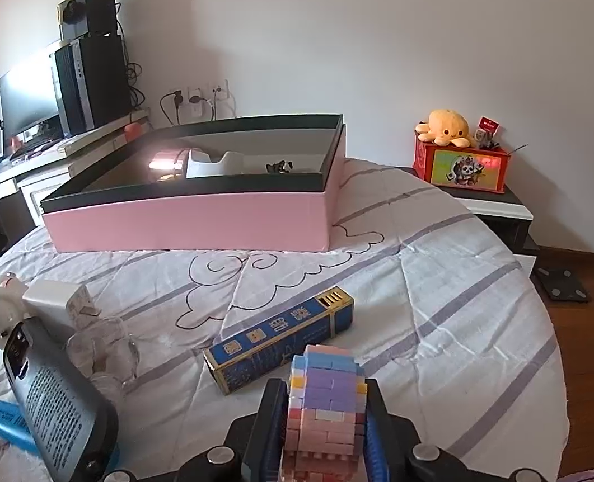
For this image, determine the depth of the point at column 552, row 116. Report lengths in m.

1.086 m.

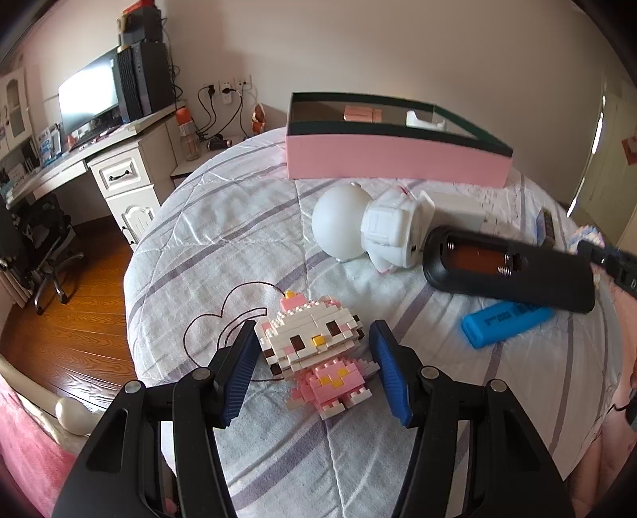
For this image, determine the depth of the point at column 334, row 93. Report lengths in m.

0.356 m.

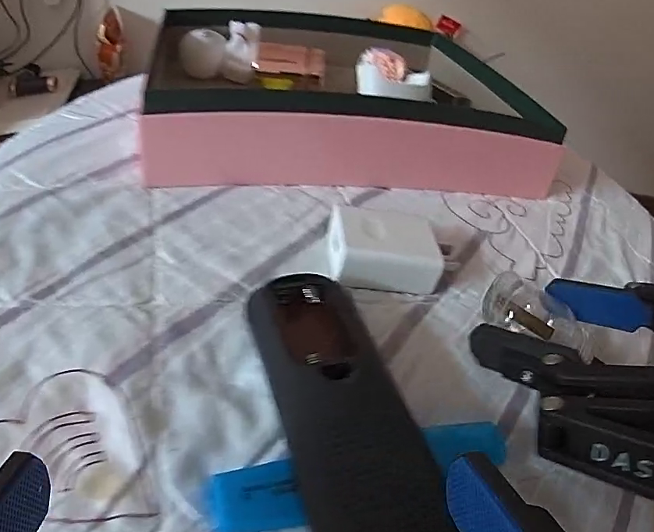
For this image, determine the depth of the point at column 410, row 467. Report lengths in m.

0.129 m.

